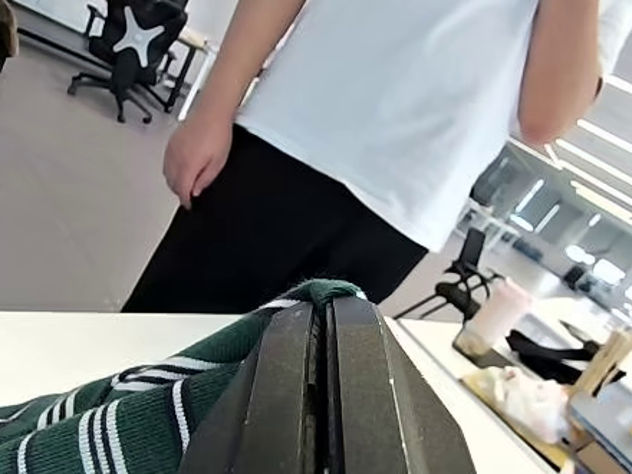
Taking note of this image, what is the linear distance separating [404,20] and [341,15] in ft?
0.282

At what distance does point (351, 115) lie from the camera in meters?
0.637

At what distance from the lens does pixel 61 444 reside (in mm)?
101

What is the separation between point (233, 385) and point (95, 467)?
0.059m

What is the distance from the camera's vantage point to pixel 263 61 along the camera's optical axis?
645 mm

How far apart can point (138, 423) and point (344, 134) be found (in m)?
0.579

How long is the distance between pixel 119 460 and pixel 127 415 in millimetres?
10

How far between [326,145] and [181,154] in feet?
0.673

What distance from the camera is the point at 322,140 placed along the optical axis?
0.641 m

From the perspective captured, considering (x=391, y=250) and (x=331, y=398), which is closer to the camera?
(x=331, y=398)

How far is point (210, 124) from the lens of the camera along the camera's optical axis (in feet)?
2.025

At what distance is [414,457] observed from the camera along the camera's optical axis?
0.182 feet

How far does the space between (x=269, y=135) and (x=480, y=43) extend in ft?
0.998

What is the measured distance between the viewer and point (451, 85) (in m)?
0.632

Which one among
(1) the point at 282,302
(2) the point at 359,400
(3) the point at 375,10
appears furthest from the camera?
(3) the point at 375,10

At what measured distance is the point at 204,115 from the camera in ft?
2.030

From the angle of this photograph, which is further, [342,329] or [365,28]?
[365,28]

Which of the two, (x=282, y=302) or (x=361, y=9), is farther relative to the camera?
(x=361, y=9)

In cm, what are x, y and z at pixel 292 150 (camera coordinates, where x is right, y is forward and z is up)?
(-3.5, 63.8, 12.2)

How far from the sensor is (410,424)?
60 mm

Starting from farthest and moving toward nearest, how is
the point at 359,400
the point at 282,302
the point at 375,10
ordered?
the point at 375,10, the point at 282,302, the point at 359,400

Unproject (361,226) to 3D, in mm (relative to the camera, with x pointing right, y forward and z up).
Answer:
(69, 677, 15)

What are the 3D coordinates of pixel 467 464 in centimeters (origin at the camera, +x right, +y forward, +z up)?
(2.1, 5.7, -3.1)
